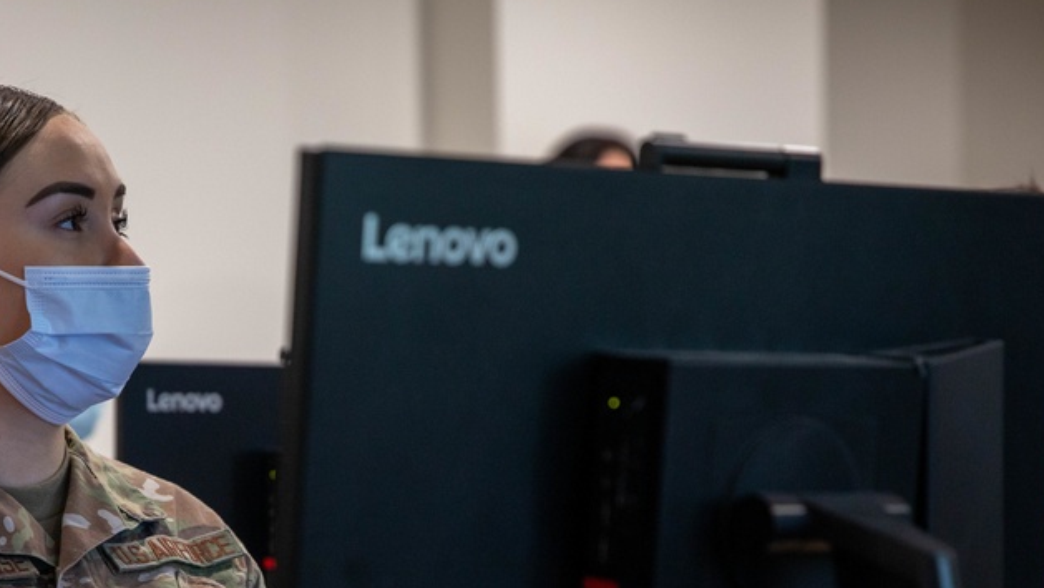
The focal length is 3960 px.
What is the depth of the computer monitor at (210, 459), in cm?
371.2
